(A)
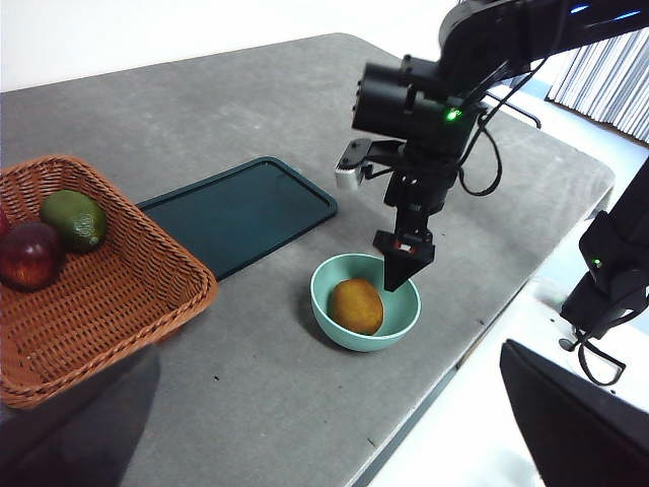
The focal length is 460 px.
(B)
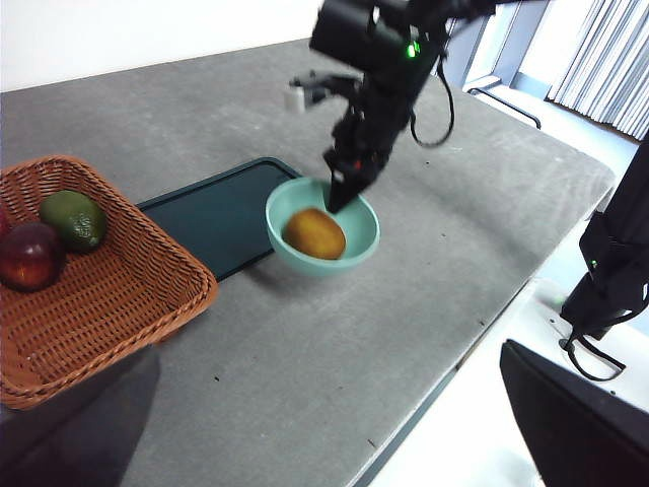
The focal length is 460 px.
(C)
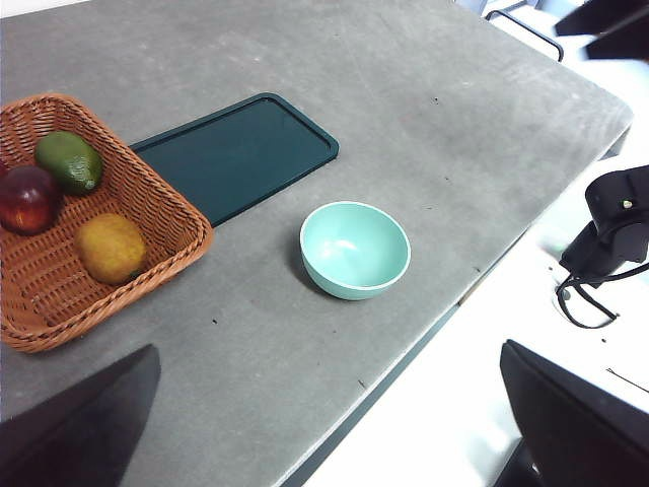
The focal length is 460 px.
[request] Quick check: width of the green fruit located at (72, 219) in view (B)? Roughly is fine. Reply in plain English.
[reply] 5 centimeters wide.
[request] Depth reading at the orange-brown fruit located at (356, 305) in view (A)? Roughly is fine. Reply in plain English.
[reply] I'd say 49 centimeters.
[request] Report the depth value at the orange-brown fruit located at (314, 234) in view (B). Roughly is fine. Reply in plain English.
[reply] I'd estimate 52 centimeters.
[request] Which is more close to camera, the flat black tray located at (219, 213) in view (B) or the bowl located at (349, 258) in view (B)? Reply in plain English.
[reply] The closer one is the bowl.
